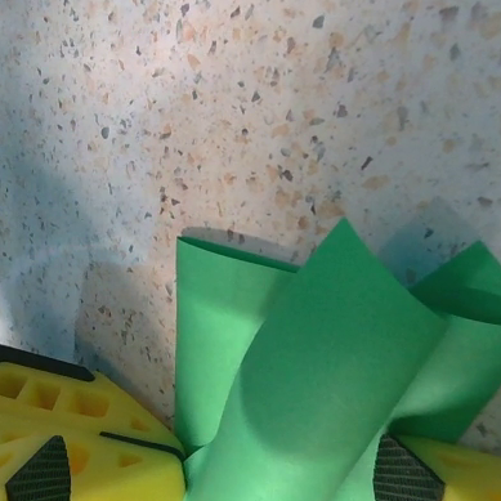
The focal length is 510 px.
hand move to the green sheet @ (x=300, y=363): right by 1.2 cm, up by 2.4 cm and back by 0.2 cm
